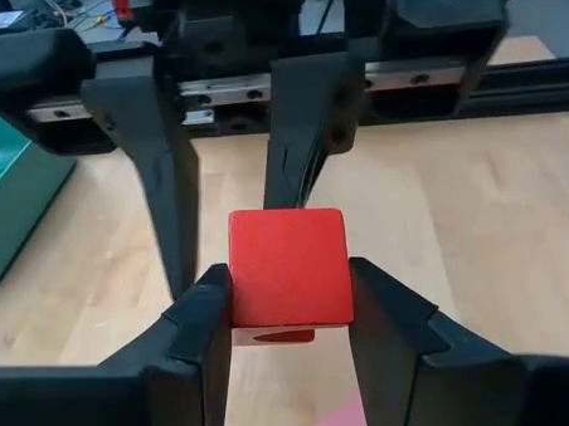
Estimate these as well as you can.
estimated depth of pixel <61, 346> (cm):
29.1
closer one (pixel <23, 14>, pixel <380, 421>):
pixel <380, 421>
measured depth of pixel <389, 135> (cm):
43.9
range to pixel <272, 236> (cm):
10.1
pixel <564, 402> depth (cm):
4.1
